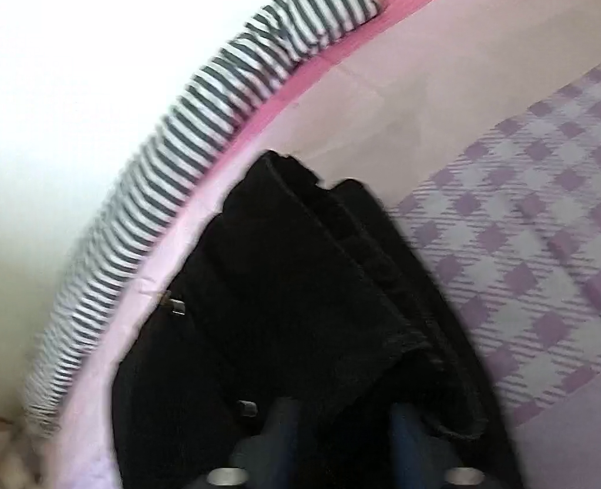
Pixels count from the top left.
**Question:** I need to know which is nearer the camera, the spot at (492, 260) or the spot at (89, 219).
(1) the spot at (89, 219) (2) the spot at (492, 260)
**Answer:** 2

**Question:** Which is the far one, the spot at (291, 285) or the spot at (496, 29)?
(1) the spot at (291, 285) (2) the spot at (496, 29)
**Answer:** 2

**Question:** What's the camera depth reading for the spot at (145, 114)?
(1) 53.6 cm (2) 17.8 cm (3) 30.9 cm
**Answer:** 1

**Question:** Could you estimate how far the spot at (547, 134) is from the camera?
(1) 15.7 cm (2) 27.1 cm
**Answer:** 1

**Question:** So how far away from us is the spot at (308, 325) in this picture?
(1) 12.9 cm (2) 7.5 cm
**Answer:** 1

